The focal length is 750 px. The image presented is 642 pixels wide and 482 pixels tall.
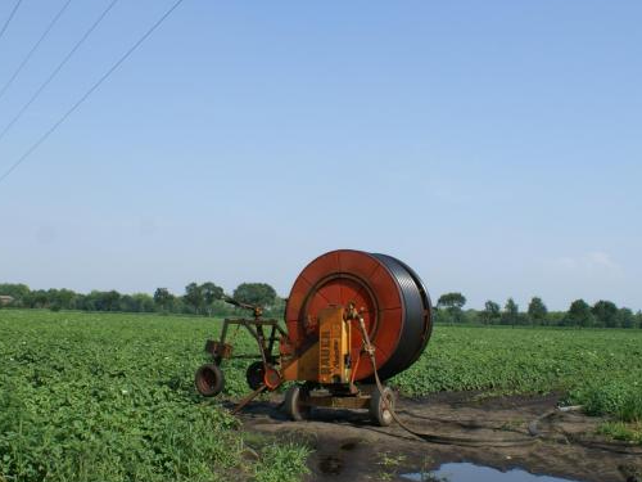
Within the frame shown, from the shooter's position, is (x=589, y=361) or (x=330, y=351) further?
(x=589, y=361)

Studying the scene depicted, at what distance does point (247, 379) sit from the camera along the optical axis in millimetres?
15227

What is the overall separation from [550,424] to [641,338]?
4658 centimetres

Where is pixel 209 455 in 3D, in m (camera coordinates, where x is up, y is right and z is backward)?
(-2.55, -1.32, -8.83)

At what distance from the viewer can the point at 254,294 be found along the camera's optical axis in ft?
58.1

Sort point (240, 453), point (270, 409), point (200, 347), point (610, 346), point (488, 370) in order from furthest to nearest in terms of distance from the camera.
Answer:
point (610, 346) → point (200, 347) → point (488, 370) → point (270, 409) → point (240, 453)

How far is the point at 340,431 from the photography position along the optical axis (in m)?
12.1

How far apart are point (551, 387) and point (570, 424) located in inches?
296

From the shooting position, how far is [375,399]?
12.5 meters

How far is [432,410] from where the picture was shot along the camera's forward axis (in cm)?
1612

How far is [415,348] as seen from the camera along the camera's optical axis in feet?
43.6

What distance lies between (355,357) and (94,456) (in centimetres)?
663

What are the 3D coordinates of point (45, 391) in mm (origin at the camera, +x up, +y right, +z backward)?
(-1830, -3351, -8996)

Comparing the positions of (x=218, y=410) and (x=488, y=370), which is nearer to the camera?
(x=218, y=410)

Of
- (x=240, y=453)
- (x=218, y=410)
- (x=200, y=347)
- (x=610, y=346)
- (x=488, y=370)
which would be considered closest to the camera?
(x=240, y=453)

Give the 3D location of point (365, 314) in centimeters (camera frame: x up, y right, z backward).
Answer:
(-128, 76, -1305)

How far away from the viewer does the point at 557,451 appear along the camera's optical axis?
11.2m

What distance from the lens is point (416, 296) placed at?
13254 mm

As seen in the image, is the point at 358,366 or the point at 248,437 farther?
the point at 358,366

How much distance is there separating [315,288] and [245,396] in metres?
2.74

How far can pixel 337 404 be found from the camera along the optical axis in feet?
42.7

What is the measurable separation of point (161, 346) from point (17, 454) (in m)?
19.9

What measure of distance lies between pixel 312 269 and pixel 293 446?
4.05 m
